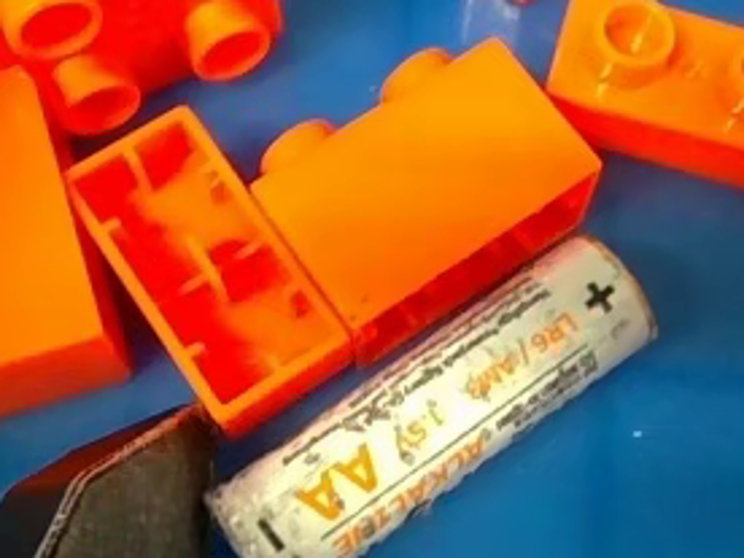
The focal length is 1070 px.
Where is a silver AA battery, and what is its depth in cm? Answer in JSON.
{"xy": [429, 416], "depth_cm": 10.7}
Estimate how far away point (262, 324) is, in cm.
10.6
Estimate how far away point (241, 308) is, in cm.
10.6
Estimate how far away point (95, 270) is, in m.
0.11
